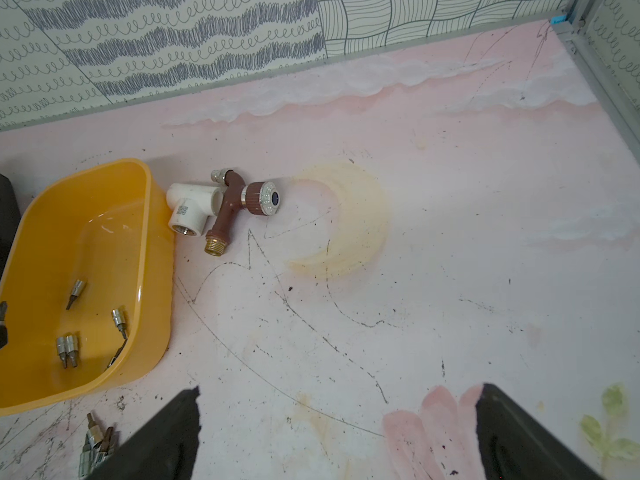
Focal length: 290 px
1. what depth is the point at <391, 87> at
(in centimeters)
42.0 cm
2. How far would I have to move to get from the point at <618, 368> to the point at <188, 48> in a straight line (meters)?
0.653 m
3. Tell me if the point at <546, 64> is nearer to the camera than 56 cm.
Yes
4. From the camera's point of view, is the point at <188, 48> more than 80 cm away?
No
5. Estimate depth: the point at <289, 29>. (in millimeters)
459 mm
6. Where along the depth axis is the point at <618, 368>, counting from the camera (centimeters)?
23.5 cm
